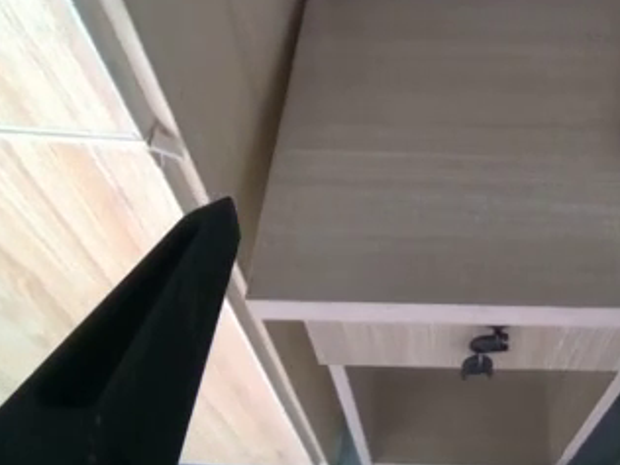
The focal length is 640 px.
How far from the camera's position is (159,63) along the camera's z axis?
36.9 centimetres

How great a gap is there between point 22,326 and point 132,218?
262 millimetres

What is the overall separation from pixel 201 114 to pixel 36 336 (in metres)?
0.346

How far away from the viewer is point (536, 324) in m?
0.425

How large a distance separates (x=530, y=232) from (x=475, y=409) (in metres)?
0.605

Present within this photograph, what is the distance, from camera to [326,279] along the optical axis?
44.6 cm

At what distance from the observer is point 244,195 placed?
0.518 metres

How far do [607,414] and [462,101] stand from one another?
2.491 ft

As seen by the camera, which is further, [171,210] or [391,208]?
[391,208]

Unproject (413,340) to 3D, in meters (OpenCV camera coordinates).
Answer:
(0.079, 0.085, 0.499)

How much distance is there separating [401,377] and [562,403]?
10.43 inches

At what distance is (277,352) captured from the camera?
650mm

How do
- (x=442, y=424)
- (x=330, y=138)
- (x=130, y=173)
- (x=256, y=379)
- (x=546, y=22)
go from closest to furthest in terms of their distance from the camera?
(x=130, y=173) < (x=330, y=138) < (x=546, y=22) < (x=256, y=379) < (x=442, y=424)

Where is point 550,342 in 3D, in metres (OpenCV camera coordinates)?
(0.186, 0.086, 0.485)

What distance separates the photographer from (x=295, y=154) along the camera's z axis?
0.514m

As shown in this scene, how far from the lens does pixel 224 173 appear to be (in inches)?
18.97

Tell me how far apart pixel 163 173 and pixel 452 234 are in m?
0.194

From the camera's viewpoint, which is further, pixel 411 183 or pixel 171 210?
pixel 411 183

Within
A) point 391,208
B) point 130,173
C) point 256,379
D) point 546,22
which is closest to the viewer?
point 130,173

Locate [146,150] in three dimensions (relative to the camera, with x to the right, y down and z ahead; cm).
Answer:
(-9.1, -4.6, 39.0)

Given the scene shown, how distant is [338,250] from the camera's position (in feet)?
1.503

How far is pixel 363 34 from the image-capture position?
0.584 meters

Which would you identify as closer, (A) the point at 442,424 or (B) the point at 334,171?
(B) the point at 334,171
